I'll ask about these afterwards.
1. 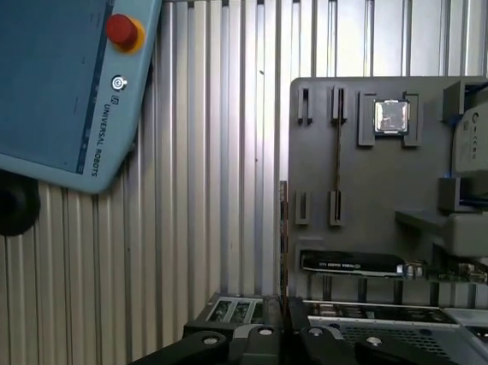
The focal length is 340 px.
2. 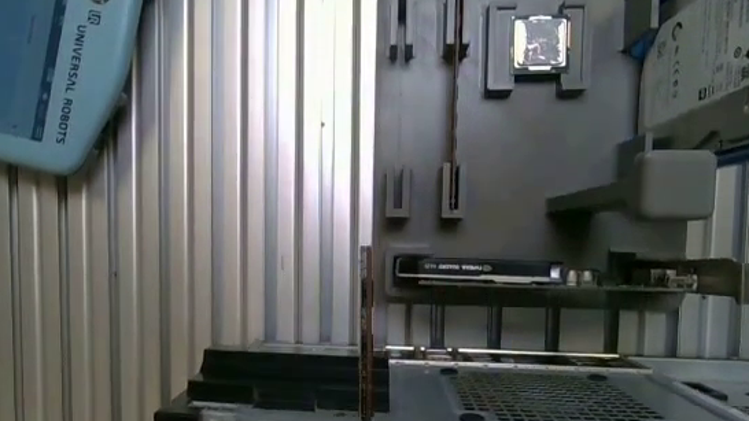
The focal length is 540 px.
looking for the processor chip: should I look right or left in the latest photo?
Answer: right
